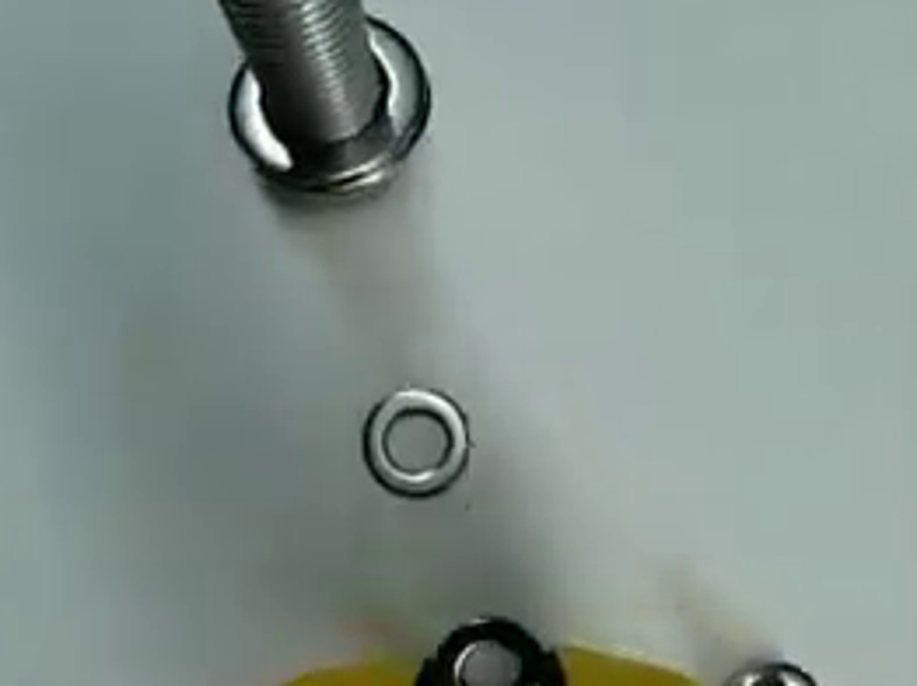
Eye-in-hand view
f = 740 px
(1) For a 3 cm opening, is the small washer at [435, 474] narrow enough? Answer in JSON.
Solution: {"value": true}
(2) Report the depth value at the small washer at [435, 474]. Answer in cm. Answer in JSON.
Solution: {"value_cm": 13}
